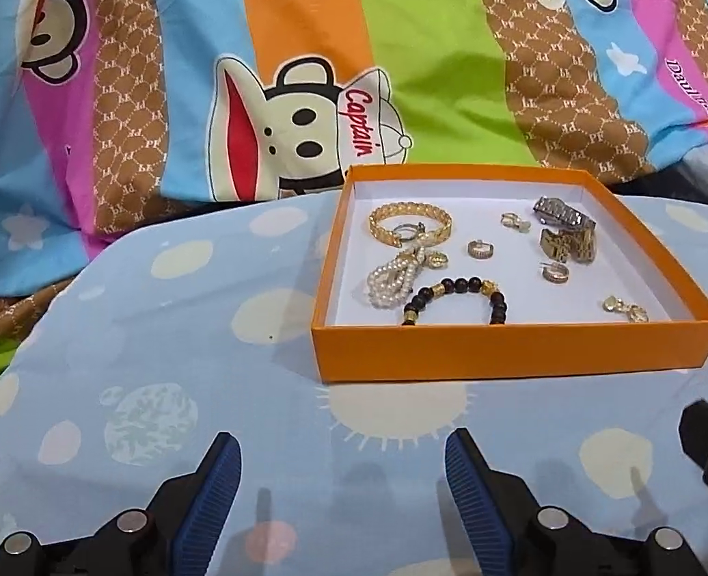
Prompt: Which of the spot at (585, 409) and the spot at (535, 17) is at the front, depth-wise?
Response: the spot at (585, 409)

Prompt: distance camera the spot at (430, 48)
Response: 40.6 cm

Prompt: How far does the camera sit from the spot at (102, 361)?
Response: 21.6 cm

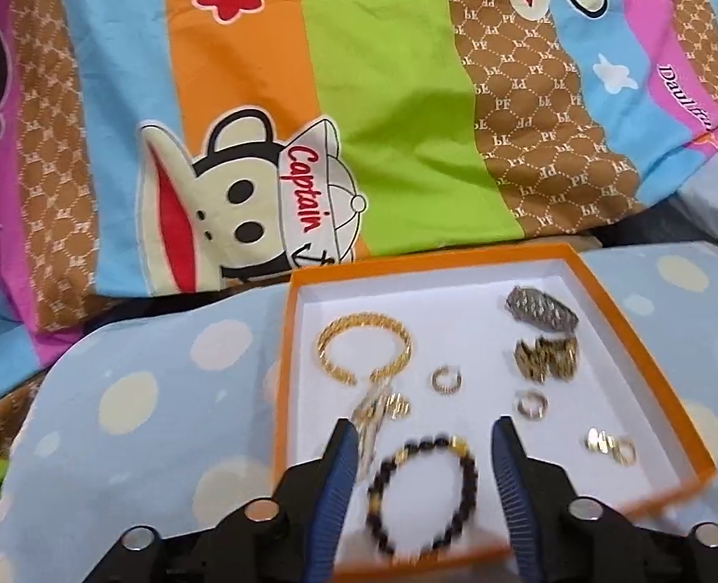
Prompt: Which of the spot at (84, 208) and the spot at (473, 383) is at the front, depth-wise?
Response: the spot at (473, 383)

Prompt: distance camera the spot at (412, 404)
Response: 23.7 cm

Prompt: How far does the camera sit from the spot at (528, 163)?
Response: 38.0 cm

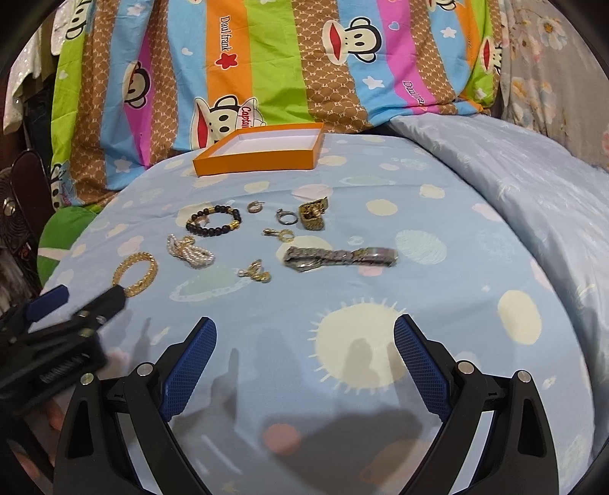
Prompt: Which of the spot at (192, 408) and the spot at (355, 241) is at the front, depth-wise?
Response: the spot at (192, 408)

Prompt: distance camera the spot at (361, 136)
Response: 46.8 cm

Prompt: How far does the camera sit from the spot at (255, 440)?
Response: 9.7 cm

